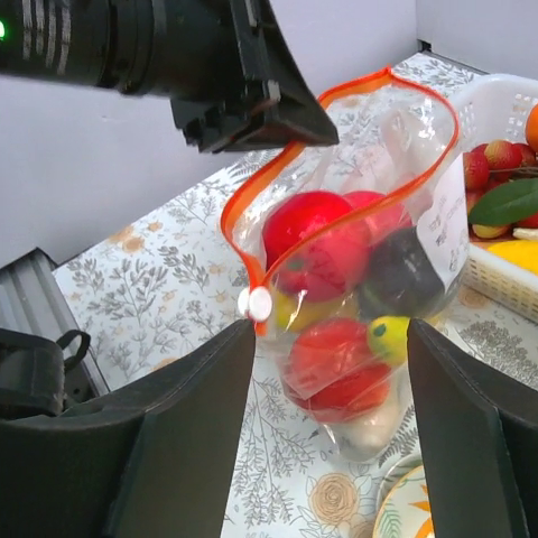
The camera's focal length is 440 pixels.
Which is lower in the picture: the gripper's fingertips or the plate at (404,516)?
the plate at (404,516)
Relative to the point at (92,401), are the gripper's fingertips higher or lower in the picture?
higher
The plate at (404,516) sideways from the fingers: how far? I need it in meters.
0.052 m to the right
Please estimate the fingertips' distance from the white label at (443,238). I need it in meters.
0.127 m
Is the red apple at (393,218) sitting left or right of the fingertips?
right
